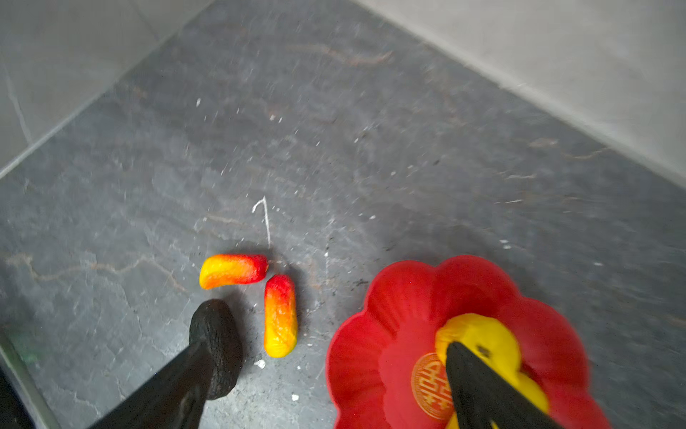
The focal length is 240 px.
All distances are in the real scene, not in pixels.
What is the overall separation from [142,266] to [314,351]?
9.86 inches

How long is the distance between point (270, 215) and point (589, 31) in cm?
46.7

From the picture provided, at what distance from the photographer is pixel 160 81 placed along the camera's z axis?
411mm

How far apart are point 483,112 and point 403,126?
0.416 ft

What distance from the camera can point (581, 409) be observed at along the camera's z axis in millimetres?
221

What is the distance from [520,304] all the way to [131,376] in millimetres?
445

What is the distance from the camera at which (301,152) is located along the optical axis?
35.8 cm

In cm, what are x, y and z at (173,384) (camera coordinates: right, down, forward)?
(-4.7, 4.8, 7.2)

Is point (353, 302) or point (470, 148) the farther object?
point (470, 148)

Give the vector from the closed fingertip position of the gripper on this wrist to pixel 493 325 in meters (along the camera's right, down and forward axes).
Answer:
(0.154, 0.050, 0.133)

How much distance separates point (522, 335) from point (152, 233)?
0.470 metres

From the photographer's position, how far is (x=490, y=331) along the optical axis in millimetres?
225

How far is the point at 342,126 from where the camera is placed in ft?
1.212

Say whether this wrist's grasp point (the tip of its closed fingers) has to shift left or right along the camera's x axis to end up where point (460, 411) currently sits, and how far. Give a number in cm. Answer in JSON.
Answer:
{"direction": "right", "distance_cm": 4.6}

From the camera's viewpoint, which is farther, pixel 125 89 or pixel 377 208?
pixel 125 89

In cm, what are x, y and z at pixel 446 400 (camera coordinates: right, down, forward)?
(12.4, 19.1, 25.9)

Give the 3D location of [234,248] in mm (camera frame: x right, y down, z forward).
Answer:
(-130, 46, 321)

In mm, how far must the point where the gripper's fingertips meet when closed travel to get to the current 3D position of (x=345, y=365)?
182

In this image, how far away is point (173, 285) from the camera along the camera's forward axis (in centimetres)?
31.1

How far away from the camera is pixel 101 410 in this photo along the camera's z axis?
0.902ft

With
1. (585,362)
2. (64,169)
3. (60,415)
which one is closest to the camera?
(585,362)

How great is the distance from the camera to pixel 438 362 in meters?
0.269

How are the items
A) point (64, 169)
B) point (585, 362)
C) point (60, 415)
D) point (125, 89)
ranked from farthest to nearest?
point (125, 89)
point (64, 169)
point (60, 415)
point (585, 362)

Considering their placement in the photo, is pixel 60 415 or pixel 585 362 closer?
pixel 585 362

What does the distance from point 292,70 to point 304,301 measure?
0.345 meters

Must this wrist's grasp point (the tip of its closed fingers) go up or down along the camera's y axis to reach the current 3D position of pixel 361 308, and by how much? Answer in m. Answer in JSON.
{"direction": "down", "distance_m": 0.060}

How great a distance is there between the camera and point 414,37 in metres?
0.417
